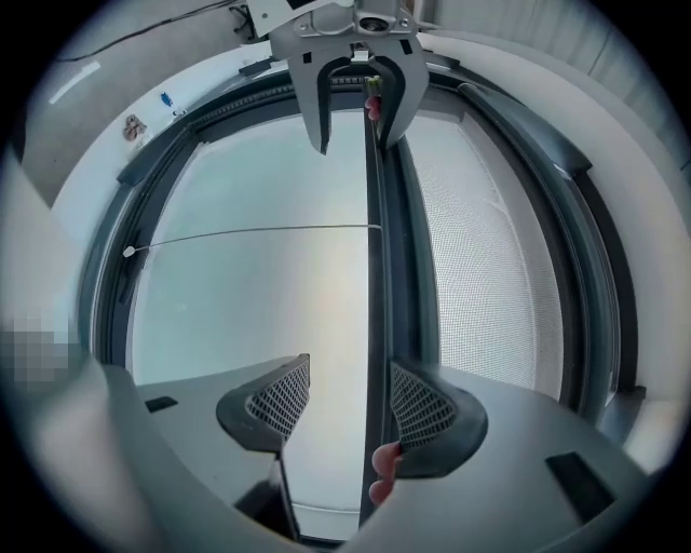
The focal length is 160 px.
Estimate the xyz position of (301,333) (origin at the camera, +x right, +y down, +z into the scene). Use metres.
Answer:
(-0.055, 0.065, 0.179)

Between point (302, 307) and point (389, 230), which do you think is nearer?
point (389, 230)

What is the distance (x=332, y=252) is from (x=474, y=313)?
197 mm

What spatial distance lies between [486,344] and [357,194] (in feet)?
0.880

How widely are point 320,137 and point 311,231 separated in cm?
11.6

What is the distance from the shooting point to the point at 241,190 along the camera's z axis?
24.7cm

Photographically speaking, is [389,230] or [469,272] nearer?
[389,230]

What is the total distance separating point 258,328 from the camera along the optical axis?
0.182m

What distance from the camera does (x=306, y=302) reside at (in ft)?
0.617

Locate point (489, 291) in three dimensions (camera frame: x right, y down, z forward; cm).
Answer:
(18.7, 1.8, 17.7)

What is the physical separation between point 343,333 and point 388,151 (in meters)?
0.197

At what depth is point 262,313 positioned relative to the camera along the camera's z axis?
187 millimetres

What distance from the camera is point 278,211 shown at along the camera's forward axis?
8.93 inches

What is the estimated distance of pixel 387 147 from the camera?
138mm

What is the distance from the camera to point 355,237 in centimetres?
20.7

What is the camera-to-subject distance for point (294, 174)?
0.809 feet

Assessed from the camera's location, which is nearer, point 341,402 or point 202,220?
point 341,402

